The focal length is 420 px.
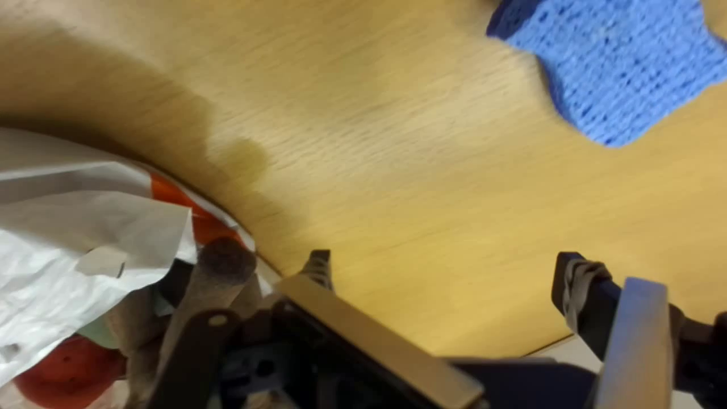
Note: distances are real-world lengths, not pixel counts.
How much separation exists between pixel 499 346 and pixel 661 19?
1.394ft

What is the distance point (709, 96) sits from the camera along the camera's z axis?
0.225 m

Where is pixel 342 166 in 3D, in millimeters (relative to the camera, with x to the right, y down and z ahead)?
(-14, -24, 245)

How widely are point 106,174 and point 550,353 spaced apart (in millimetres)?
483

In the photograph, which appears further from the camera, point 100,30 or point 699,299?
point 699,299

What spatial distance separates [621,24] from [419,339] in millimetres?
384

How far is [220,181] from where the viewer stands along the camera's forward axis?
24.8 centimetres

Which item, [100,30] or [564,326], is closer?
[100,30]

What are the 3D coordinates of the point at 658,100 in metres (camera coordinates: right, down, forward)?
(0.104, -0.038, 0.148)

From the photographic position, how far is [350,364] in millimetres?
86

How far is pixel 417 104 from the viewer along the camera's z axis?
8.48 inches

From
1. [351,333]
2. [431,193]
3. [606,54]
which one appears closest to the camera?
[351,333]

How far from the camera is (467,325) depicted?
43.1 centimetres

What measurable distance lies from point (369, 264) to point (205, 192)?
0.449 feet

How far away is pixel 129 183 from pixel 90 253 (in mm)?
49

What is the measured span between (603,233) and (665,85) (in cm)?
20.2

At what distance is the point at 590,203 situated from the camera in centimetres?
28.9

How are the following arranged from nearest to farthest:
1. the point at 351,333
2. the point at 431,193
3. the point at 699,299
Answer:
the point at 351,333
the point at 431,193
the point at 699,299

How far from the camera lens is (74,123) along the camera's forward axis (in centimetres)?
21.0

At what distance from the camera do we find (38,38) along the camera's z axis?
17.7 centimetres

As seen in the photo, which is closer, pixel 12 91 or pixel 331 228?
pixel 12 91

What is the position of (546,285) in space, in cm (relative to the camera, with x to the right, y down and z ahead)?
(16.4, 7.1, 37.8)

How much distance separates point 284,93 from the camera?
20.5 cm
